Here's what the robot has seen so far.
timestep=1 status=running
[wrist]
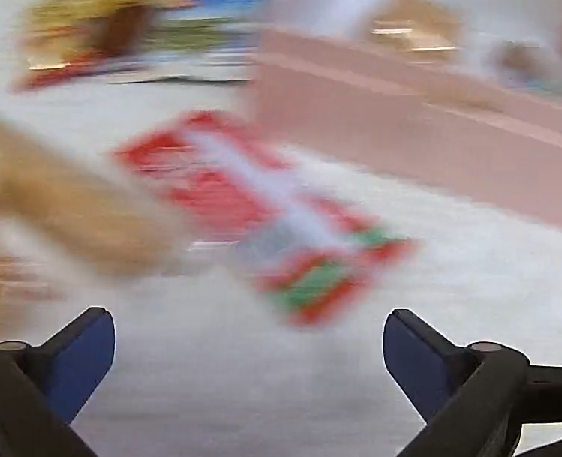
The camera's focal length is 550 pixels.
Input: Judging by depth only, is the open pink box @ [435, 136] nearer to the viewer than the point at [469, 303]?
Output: Nope
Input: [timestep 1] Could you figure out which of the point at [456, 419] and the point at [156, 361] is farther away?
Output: It's the point at [156, 361].
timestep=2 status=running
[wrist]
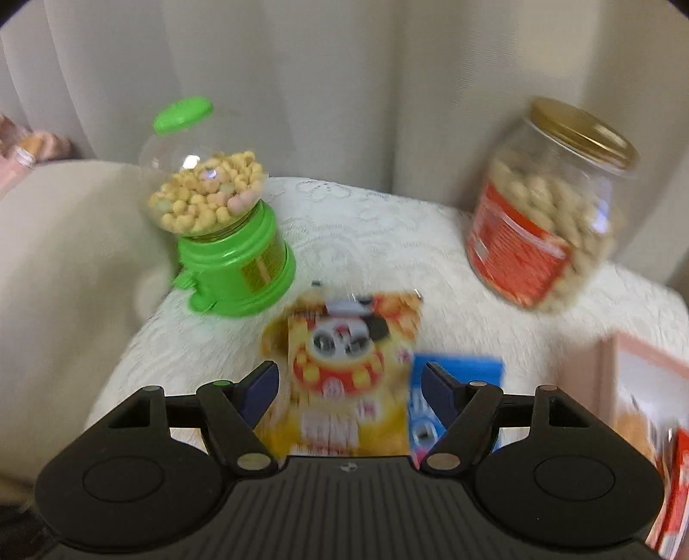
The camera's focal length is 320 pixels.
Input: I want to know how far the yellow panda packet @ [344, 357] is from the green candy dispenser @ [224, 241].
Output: The distance is about 0.105 meters.
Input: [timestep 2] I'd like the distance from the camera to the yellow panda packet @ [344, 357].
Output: Estimated at 0.167 meters.
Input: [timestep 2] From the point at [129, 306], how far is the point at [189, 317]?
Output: It comes to 0.055 meters.
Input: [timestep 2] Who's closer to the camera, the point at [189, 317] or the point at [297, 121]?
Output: The point at [189, 317] is nearer.
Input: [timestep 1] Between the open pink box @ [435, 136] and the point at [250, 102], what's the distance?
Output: roughly 0.097 meters
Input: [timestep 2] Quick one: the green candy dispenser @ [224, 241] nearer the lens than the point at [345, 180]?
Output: Yep
